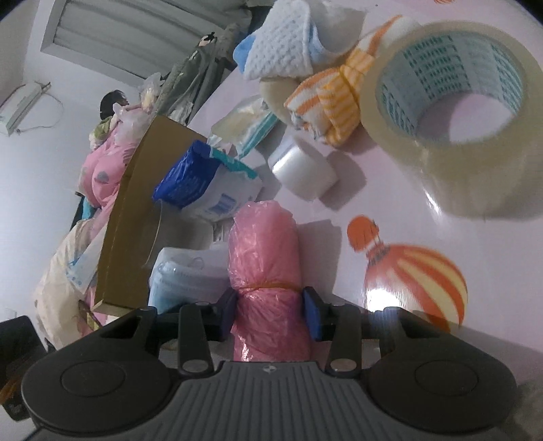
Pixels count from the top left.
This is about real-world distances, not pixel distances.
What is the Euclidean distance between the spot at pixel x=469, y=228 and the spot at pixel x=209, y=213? roughly 22.4 centimeters
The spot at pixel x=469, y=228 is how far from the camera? roughly 9.8 centimeters
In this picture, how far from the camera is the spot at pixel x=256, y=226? roughly 13.8 centimeters
